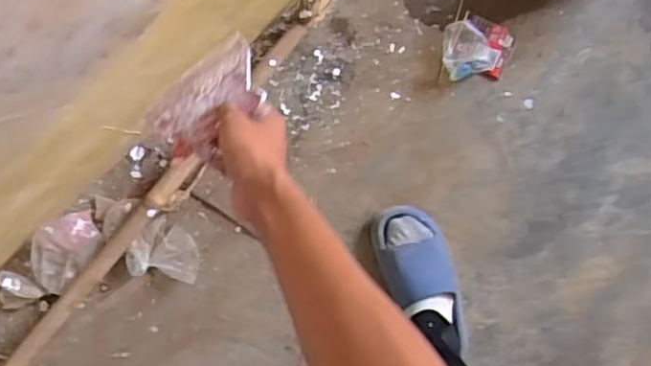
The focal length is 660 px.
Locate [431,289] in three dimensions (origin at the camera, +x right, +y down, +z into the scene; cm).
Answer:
(17.8, 17.9, 111.3)

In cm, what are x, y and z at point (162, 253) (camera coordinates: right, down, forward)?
(-27.8, 12.0, 114.0)

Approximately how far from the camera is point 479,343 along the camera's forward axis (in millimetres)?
1197

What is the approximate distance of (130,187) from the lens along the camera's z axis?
1146mm

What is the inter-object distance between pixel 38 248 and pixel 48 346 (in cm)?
17.7

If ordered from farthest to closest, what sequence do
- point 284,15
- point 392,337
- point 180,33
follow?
1. point 284,15
2. point 180,33
3. point 392,337

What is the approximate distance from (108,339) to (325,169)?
48.6 centimetres

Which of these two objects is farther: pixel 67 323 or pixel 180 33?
pixel 67 323

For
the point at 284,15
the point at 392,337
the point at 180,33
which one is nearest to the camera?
the point at 392,337

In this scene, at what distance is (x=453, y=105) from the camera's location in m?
1.13

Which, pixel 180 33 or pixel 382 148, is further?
pixel 382 148

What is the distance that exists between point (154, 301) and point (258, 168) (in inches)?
28.47

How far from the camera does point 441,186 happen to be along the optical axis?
3.747 feet

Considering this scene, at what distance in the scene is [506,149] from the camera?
1.15 meters

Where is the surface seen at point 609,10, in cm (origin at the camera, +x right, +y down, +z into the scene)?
(48.2, -29.3, 110.9)

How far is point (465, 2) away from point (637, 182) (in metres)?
0.43

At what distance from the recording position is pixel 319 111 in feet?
3.72

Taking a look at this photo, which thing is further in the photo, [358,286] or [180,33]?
[180,33]

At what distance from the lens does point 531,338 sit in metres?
1.18

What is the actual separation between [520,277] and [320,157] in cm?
41.0

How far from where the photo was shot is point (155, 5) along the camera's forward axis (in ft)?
1.82

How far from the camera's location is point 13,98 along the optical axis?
1.615 ft

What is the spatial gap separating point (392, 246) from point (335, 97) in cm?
27.2
